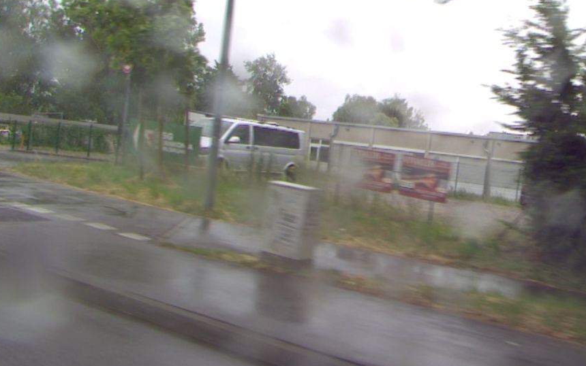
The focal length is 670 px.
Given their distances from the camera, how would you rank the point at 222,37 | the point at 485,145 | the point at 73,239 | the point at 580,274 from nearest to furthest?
the point at 73,239
the point at 580,274
the point at 222,37
the point at 485,145

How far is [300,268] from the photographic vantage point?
26.4 ft

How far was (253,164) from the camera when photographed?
17005 millimetres

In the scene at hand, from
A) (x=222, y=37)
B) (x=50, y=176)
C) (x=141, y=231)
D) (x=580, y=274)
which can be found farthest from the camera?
(x=50, y=176)

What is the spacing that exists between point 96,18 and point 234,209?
475 cm

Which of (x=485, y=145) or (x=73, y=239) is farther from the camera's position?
(x=485, y=145)

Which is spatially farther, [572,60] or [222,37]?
[222,37]

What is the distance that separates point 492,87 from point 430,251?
3.60 meters

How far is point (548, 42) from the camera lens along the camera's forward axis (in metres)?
11.9

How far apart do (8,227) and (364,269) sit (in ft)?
15.1

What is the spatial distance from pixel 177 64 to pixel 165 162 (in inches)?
131

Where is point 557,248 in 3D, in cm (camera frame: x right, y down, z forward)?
(467, 114, 1135)

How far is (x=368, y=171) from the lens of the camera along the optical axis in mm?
14678

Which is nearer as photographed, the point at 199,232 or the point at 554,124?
the point at 199,232

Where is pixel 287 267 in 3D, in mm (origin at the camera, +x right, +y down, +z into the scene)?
(-33, 959, 8136)

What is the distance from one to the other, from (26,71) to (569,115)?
72.8m

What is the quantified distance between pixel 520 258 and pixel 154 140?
37.0 ft

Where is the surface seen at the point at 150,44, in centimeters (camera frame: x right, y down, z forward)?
(-293, -285, 1522)

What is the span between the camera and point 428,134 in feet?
152

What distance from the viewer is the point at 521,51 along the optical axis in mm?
12233

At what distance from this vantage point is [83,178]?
16.1 meters

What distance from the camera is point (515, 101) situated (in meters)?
12.3

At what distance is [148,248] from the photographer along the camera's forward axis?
903 cm
